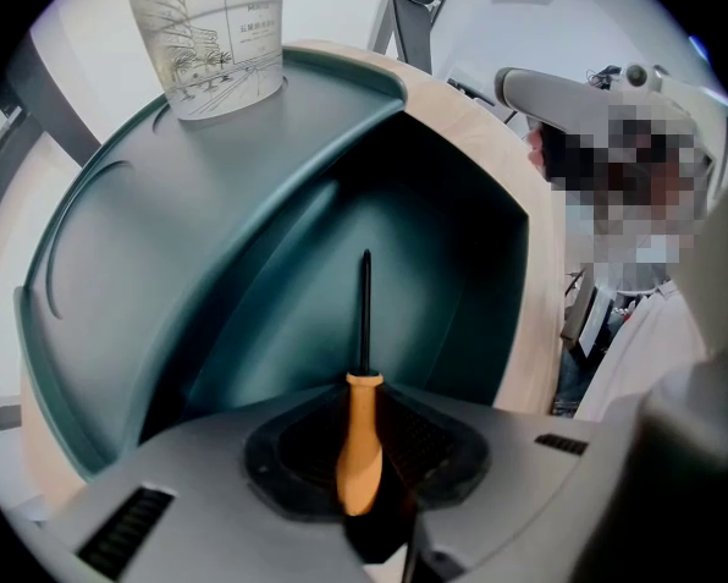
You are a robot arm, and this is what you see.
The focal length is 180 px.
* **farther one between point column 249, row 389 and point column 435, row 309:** point column 435, row 309
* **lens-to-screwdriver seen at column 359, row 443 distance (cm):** 9
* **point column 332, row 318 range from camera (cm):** 11
